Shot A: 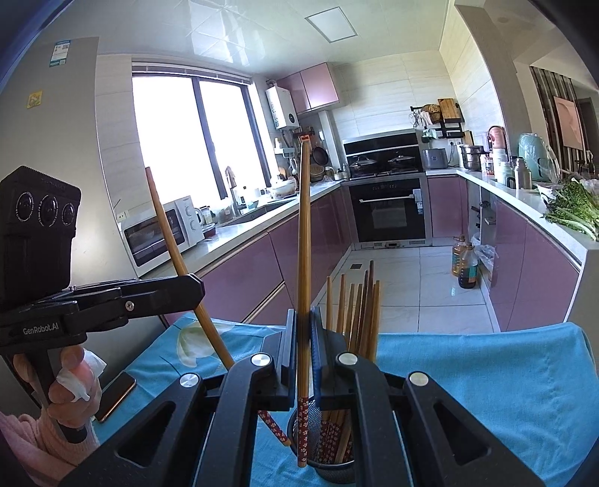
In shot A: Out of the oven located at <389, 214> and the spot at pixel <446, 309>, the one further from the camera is the oven located at <389, 214>.
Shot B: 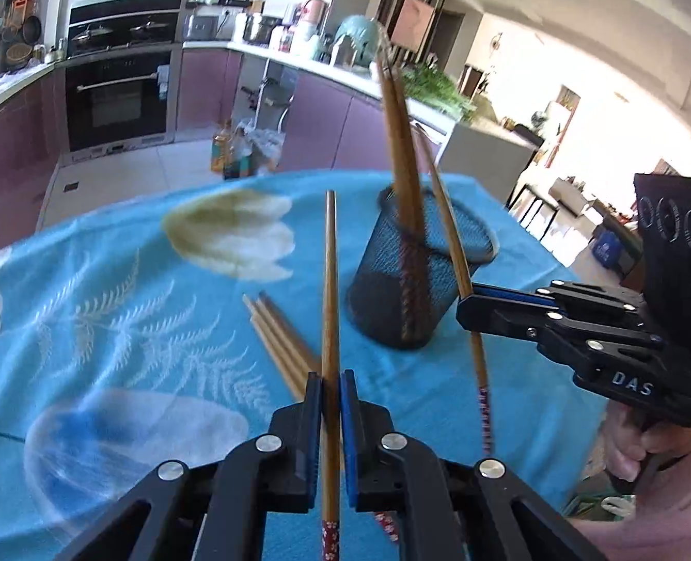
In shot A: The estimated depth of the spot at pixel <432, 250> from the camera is 2.06 m.
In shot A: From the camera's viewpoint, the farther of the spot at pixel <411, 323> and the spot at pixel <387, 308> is the spot at pixel <387, 308>.
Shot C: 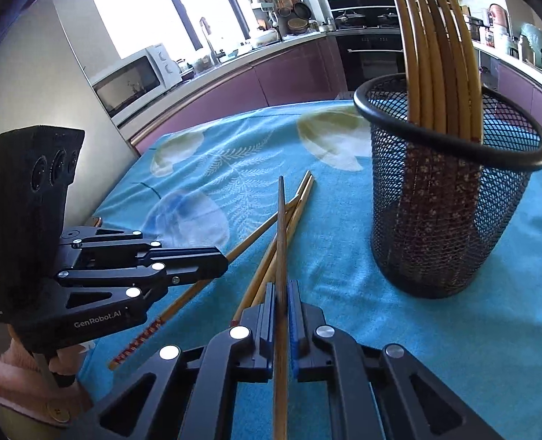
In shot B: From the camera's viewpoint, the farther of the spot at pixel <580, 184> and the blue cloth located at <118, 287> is the spot at pixel <580, 184>.
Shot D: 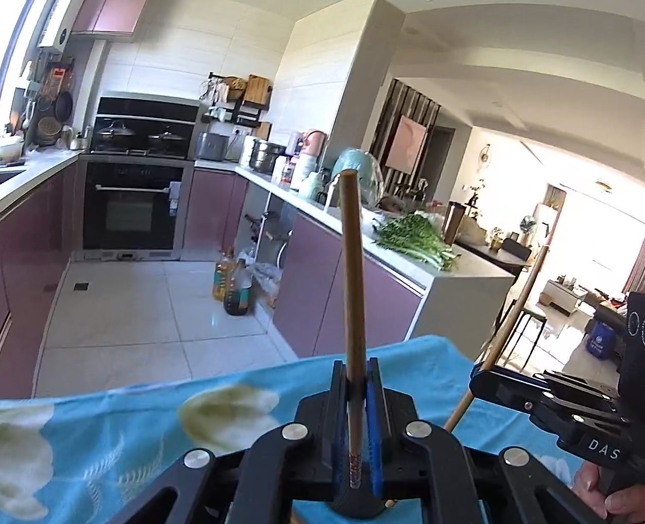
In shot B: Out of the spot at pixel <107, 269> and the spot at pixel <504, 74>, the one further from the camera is the spot at pixel <504, 74>.
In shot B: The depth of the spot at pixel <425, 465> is 0.07 m.
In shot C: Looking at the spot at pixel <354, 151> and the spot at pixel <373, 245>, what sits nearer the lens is the spot at pixel <373, 245>.
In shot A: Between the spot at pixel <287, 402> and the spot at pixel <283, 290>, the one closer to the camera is the spot at pixel <287, 402>.
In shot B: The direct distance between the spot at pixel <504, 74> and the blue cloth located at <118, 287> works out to 5.38 m.
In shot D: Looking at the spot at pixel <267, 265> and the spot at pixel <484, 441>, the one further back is the spot at pixel <267, 265>.
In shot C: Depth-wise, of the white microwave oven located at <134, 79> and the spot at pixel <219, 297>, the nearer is the spot at pixel <219, 297>.
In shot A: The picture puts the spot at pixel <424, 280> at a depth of 1.65 m.
